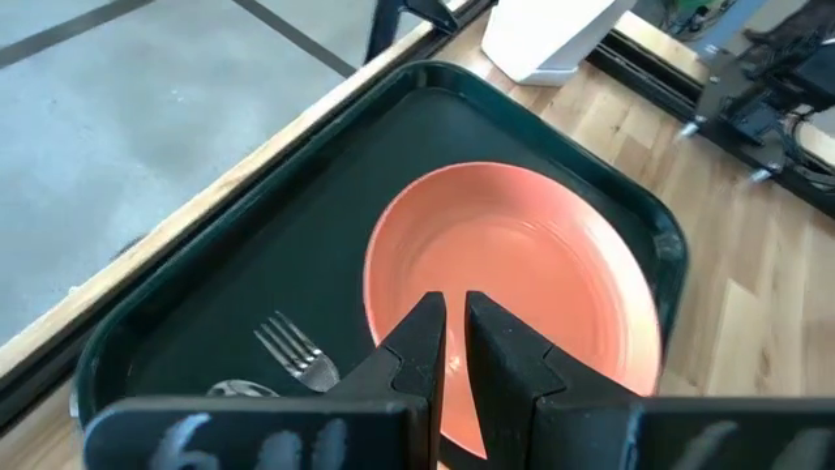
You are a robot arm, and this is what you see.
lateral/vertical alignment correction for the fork Approximately 10.1 centimeters to the left and 12.3 centimeters down.
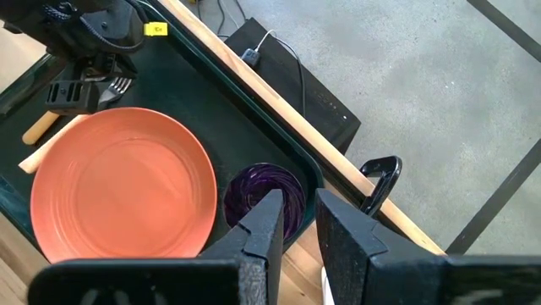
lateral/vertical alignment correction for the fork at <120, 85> Approximately 25.0 centimeters to the left and 0.6 centimeters up.
